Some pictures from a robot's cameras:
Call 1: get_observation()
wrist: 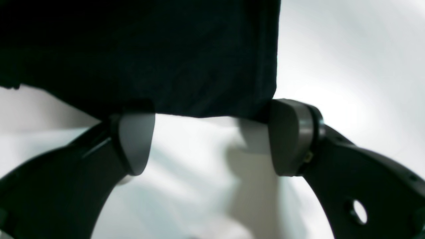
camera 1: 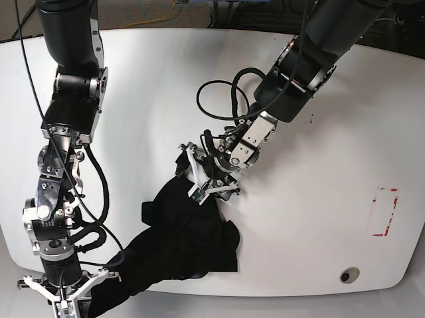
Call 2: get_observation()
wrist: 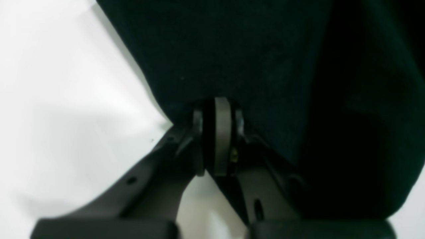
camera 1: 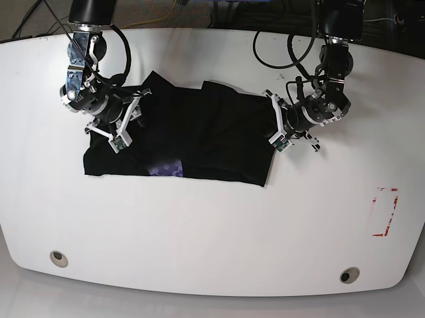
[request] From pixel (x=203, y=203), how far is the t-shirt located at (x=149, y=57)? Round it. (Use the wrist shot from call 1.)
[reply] approx 10 cm
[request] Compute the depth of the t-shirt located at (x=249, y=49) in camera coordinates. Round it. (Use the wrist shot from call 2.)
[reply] Depth: 13 cm.
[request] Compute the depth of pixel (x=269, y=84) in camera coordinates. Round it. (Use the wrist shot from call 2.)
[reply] Around 13 cm.
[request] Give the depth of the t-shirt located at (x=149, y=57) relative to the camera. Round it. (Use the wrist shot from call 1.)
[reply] The depth is 12 cm.
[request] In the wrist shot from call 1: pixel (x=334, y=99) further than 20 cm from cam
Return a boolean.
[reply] false
